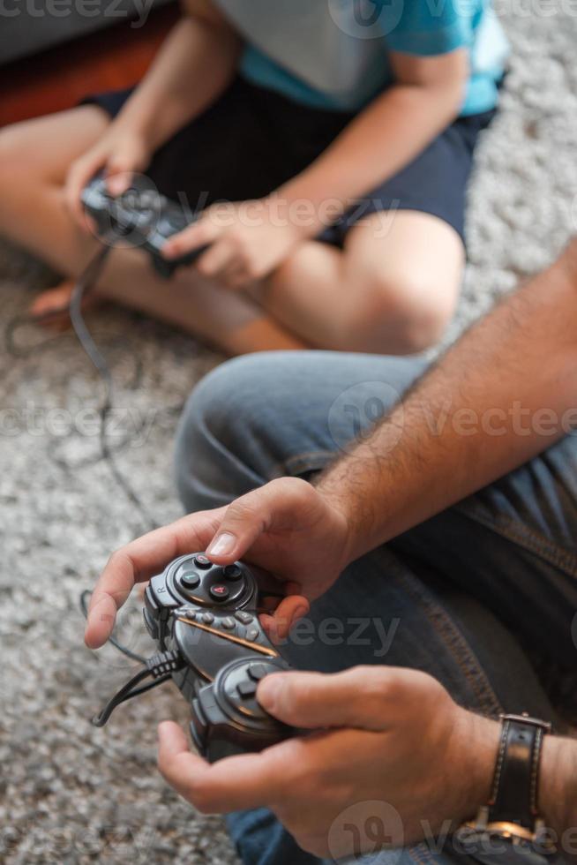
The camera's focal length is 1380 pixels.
(1) depth check: the black shorts at (288, 145) vs the black game controller at (213, 651), which is farther
Solution: The black shorts.
(2) how far the black game controller at (213, 651) from the black shorts at (288, 145)
Solution: Approx. 0.640 meters.
